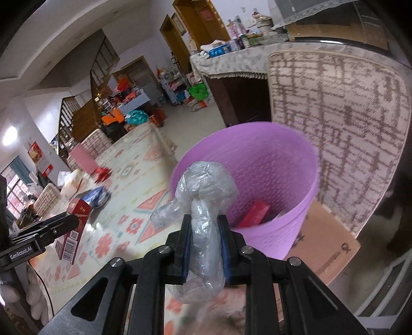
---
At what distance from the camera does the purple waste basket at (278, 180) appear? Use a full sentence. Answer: The estimated depth of the purple waste basket at (278, 180) from the camera is 310mm.
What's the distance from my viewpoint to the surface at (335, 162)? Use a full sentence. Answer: Relative to the camera, the surface at (335, 162) sits at a depth of 299mm.
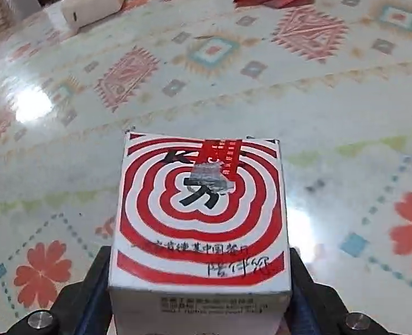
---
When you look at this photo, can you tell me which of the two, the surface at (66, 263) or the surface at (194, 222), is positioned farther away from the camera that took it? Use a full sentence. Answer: Comparing how far the surface at (66, 263) and the surface at (194, 222) are from the camera, the farther is the surface at (66, 263).
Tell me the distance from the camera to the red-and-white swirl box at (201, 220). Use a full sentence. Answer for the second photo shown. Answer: The camera sees the red-and-white swirl box at (201, 220) at a depth of 100mm.
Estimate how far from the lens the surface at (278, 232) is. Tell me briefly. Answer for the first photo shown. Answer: The depth of the surface at (278, 232) is 140mm.
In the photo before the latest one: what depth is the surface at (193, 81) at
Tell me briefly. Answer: The depth at the surface at (193, 81) is 3100mm.
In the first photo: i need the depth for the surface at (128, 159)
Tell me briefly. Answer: The surface at (128, 159) sits 451mm from the camera.
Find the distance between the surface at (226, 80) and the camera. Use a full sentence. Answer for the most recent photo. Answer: The distance from the camera to the surface at (226, 80) is 277mm.
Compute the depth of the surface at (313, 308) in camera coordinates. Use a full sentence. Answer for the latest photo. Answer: The surface at (313, 308) has a depth from the camera of 83mm.
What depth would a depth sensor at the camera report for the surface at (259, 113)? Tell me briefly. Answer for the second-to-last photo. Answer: The depth of the surface at (259, 113) is 1524mm.
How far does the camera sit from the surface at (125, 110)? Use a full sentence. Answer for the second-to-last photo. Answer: Seen from the camera, the surface at (125, 110) lies at a depth of 2550mm.
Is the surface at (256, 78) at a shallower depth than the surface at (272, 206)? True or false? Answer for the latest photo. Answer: false
